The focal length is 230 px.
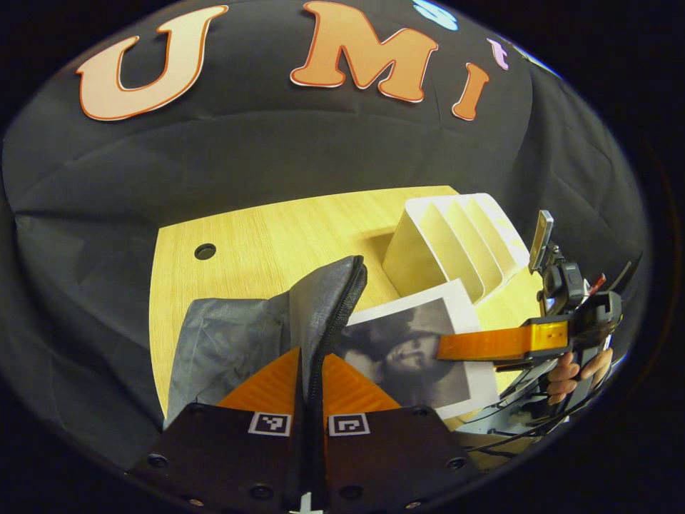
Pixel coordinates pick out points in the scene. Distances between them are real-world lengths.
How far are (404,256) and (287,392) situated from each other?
0.417 metres

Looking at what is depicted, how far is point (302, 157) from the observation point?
0.528m

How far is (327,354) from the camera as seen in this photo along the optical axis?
0.127 m

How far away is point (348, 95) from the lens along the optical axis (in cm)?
40.6

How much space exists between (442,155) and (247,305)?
32.72 inches

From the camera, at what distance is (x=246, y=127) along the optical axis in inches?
15.18

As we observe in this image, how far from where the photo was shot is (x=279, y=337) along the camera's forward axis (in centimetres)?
35.0

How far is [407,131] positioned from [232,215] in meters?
0.598

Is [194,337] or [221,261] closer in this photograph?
[194,337]

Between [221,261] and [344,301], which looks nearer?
[344,301]

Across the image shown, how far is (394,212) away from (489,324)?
481 mm

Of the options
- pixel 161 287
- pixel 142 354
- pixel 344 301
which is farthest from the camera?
pixel 142 354

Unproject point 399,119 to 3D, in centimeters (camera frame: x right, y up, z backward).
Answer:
(18.0, 43.8, -52.6)

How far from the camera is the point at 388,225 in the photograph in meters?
0.664

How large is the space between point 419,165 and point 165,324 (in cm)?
91.1

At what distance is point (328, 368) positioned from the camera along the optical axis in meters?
0.113

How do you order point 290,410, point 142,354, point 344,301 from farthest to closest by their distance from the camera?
point 142,354 → point 344,301 → point 290,410

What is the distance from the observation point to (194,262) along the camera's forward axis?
0.460 meters

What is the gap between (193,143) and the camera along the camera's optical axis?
35.4 centimetres

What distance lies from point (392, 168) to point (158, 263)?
0.774 m

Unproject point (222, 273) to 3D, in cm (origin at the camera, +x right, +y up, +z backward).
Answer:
(-26.5, -4.0, -45.8)

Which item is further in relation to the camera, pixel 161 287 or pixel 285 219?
pixel 285 219

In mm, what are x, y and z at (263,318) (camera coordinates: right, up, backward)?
(-138, -126, -374)
